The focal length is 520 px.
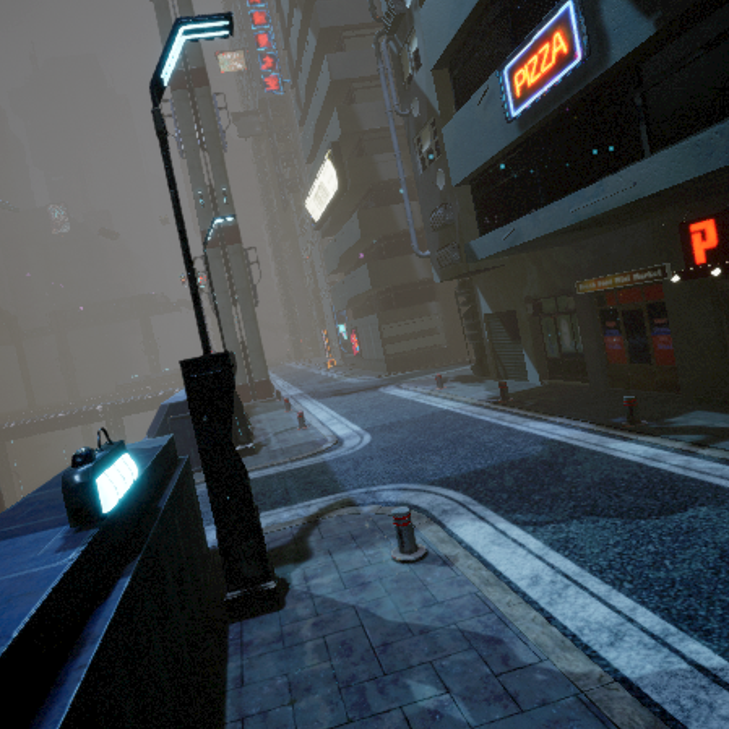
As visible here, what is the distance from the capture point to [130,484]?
169 inches

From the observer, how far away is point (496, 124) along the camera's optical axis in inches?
437

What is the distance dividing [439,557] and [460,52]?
11511 millimetres

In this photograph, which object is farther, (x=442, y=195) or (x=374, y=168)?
(x=374, y=168)

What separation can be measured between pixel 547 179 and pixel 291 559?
333 inches

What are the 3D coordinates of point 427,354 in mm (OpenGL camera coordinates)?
(3566, 591, -30929)

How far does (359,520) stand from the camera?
27.3ft

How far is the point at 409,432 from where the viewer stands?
13972 mm

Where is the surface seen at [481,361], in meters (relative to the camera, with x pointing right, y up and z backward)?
(4.51, 0.14, -21.04)

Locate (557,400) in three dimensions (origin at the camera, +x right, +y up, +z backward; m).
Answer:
(5.08, -0.94, -14.43)

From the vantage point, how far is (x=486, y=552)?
6625 mm

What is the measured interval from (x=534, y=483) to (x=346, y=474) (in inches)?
155

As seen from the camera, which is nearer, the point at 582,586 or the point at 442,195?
the point at 582,586

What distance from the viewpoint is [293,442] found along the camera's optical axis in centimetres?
1553

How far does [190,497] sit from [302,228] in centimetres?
6240

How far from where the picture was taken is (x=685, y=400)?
1198 cm

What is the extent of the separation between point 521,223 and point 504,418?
16.6 ft

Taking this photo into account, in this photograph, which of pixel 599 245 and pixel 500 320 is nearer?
pixel 599 245

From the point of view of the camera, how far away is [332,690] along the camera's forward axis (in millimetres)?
4508

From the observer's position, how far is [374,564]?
6.74 metres

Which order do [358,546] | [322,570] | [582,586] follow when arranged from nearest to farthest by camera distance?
[582,586]
[322,570]
[358,546]

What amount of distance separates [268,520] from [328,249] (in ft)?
106

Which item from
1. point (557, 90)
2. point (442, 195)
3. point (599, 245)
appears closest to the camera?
point (557, 90)
